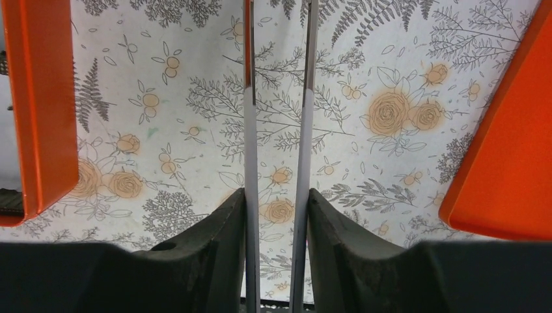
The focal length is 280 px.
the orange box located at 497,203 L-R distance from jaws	251 mm right
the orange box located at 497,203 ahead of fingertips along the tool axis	84 mm
